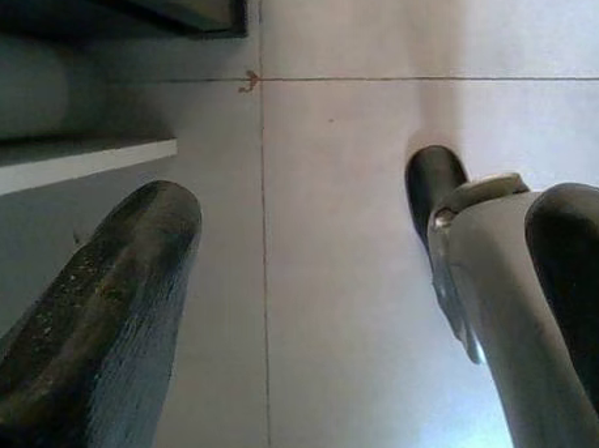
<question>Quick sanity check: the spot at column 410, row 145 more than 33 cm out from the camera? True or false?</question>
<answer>true</answer>
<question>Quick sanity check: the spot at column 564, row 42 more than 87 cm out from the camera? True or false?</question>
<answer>false</answer>
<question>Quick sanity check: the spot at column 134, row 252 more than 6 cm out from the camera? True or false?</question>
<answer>true</answer>
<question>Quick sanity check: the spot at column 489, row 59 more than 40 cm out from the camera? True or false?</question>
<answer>true</answer>
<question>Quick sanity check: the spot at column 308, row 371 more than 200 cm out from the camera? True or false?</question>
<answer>false</answer>
